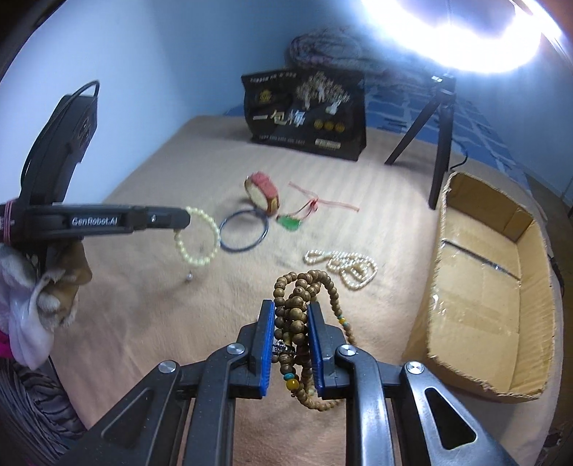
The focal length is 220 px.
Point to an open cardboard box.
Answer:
[496,286]

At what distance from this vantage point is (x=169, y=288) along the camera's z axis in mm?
244

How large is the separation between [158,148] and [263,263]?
0.524 metres

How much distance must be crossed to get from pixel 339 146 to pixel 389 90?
0.709 metres

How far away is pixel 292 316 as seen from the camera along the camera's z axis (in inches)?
4.27

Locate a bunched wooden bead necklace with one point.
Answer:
(303,290)

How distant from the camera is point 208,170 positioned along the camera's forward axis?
406 mm

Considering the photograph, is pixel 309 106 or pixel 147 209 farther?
pixel 309 106

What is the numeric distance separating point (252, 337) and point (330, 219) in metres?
0.220

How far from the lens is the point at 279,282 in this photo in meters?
0.127

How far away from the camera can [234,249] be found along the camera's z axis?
270 mm

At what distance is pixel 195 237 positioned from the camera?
0.294 meters

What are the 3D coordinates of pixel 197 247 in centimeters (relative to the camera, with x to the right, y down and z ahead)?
(-11.9, 1.9, 28.1)

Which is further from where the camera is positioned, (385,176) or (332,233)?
(385,176)

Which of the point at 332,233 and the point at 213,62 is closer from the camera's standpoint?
the point at 332,233

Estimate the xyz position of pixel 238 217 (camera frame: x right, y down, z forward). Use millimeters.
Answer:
(-67, -22, 308)

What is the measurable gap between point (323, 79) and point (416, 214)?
25.9cm

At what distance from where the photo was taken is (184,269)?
261 millimetres

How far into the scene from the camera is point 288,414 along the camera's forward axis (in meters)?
0.146
